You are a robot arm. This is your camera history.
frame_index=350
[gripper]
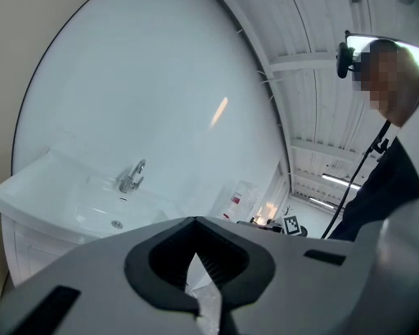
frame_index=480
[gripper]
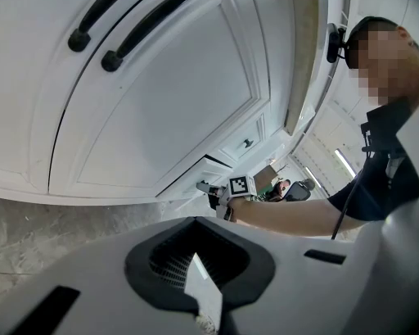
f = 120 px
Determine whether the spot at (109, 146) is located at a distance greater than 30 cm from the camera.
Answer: Nope
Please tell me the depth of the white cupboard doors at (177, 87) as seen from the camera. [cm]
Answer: 14 cm
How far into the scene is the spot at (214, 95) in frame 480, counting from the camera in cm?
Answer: 19 cm
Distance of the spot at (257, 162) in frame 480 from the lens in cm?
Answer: 103 cm
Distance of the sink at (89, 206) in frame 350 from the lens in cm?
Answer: 46 cm
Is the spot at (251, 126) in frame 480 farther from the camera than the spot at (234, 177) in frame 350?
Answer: Nope
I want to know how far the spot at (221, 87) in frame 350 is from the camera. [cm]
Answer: 107 cm
